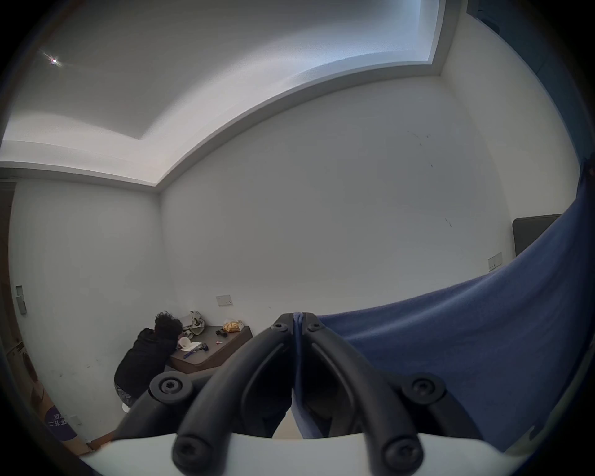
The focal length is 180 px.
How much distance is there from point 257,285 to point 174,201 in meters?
1.343

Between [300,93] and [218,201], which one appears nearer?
[300,93]

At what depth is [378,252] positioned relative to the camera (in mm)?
1021

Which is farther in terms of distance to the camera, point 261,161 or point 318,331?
point 261,161

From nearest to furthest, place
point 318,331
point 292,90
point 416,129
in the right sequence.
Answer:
point 318,331 → point 416,129 → point 292,90

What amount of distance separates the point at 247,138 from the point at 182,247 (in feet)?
4.025

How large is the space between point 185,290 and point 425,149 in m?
2.450

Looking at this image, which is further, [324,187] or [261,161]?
[261,161]

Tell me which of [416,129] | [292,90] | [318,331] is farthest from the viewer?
[292,90]

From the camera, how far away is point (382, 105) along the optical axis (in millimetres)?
962

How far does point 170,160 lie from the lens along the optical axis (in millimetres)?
1498

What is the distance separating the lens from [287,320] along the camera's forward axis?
9.8 centimetres

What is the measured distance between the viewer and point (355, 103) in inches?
40.27

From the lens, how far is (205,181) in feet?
4.703

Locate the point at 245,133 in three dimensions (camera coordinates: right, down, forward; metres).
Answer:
(-0.448, -0.902, 1.299)

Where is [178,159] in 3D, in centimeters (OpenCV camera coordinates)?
(-126.8, -84.0, 146.3)

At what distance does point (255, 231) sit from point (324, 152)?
75.5 centimetres

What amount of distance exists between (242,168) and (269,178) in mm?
279

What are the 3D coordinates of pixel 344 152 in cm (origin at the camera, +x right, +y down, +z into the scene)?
(31.2, -58.1, 106.8)

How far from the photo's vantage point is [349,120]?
41.14 inches

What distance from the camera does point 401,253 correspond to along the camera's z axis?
3.201ft

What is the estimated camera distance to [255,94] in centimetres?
118.2

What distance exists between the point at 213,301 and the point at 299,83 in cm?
201.0
